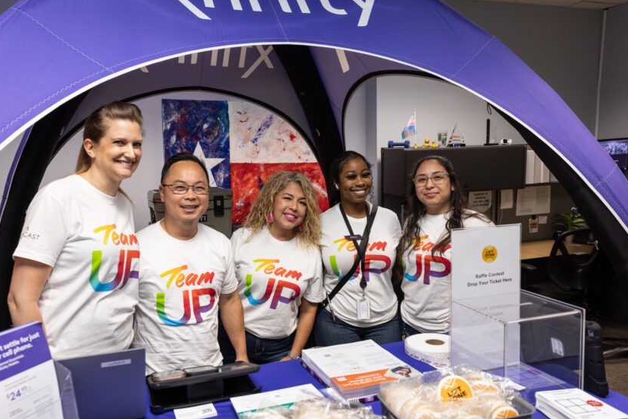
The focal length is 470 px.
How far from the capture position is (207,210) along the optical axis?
340cm

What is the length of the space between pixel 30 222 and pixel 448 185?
1.66 m

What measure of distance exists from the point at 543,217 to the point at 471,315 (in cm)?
380

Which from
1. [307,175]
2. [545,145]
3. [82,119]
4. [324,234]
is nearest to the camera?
[545,145]

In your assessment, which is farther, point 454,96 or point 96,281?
point 454,96

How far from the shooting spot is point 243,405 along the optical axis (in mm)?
1277

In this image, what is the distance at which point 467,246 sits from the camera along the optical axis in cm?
154

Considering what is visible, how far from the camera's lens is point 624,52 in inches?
188

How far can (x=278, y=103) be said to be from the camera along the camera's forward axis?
3.25m

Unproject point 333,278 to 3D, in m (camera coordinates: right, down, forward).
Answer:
(0.09, 0.32, 2.14)

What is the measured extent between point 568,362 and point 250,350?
1.15 meters

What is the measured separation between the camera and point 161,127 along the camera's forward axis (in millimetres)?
3649

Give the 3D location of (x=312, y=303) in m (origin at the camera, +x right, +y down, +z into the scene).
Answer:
(-0.01, 0.42, 2.08)

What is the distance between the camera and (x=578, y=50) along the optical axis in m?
4.90

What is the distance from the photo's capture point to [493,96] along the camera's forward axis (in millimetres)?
1703

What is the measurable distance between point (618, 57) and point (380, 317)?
4302 millimetres

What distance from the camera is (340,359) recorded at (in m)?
1.53

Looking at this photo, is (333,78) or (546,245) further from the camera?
(546,245)

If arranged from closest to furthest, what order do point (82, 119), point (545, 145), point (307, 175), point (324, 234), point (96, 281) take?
1. point (96, 281)
2. point (545, 145)
3. point (324, 234)
4. point (82, 119)
5. point (307, 175)

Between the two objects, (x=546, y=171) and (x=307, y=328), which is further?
(x=546, y=171)

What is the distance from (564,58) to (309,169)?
2.87 meters

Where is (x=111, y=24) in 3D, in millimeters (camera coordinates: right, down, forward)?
(-592, -539, 1349)

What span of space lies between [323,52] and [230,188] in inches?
55.9
